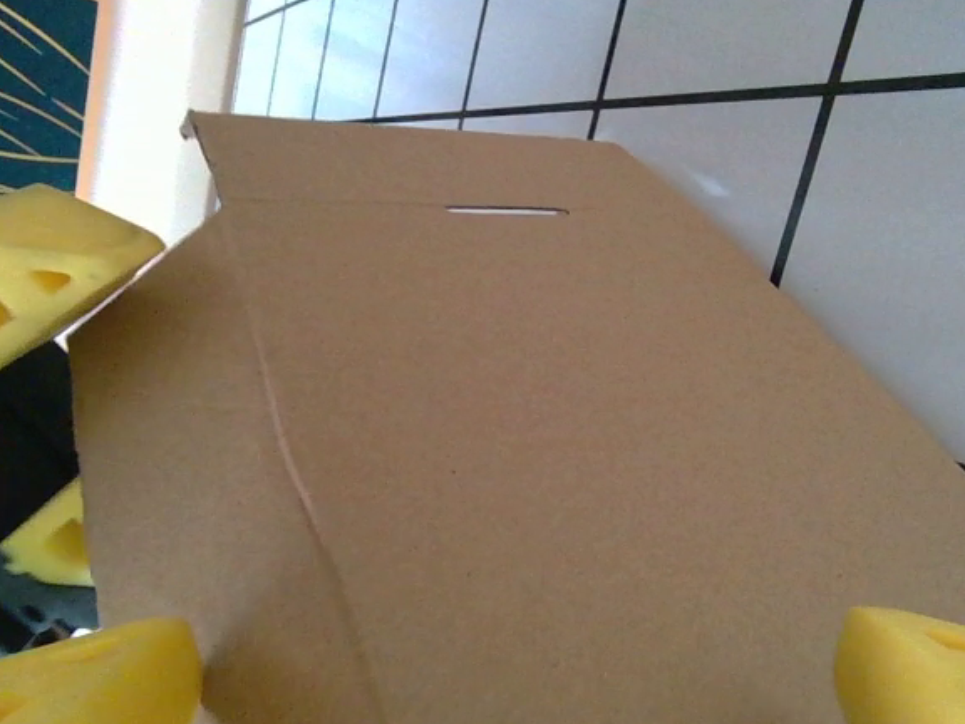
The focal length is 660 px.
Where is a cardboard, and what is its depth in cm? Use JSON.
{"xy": [511, 505], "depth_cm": 12.0}
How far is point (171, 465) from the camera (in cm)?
12.1
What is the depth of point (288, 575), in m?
0.10
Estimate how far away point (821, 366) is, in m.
0.18
